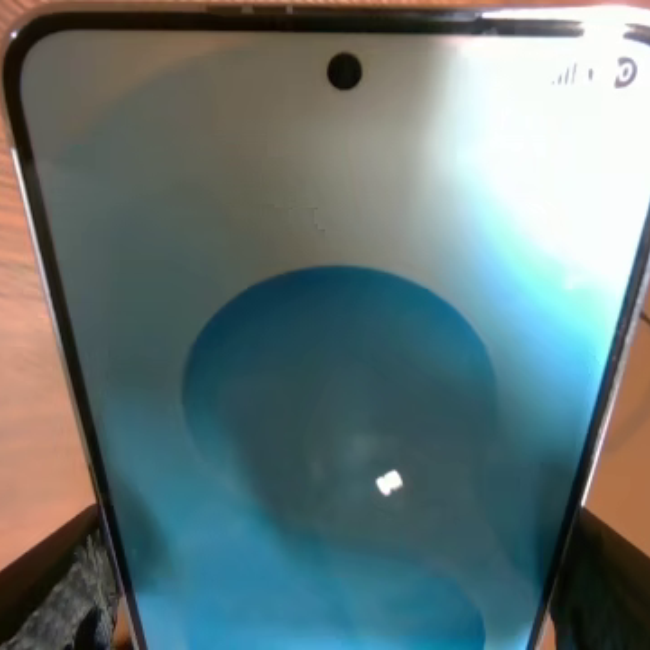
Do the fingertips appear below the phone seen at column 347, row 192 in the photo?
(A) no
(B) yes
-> (B)
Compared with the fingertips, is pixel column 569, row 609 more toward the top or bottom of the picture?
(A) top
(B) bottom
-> (B)
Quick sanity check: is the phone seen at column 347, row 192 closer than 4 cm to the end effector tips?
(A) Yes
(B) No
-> (B)
